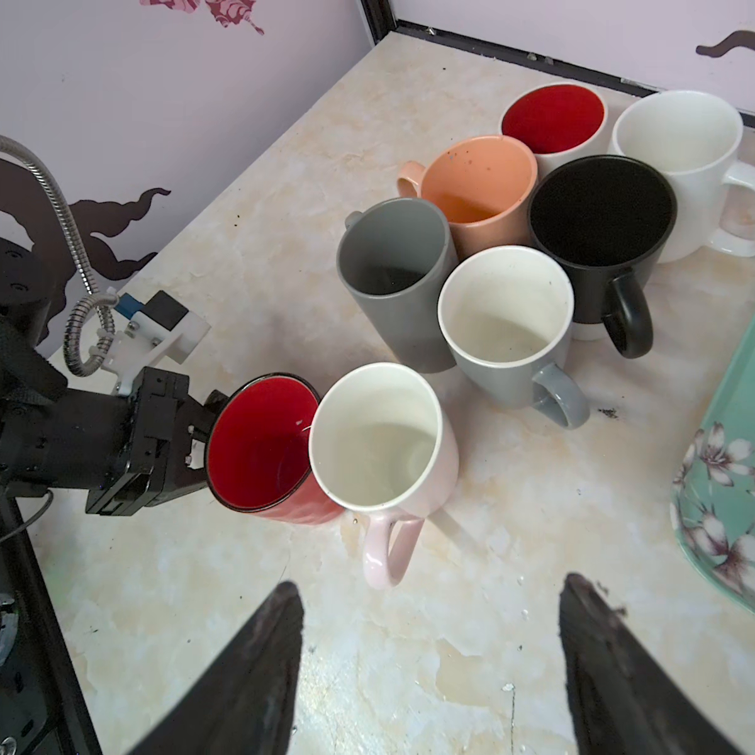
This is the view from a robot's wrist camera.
Input: Could you check whether the gripper is right or left of the mug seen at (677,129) in this image?
Output: left
Input: what vertical direction in the picture gets the gripper away from the mug, down or up?
Output: down
Input: Moving 0.1 meters along the pointing direction, do the gripper's fingertips overshoot the mug?
Output: no
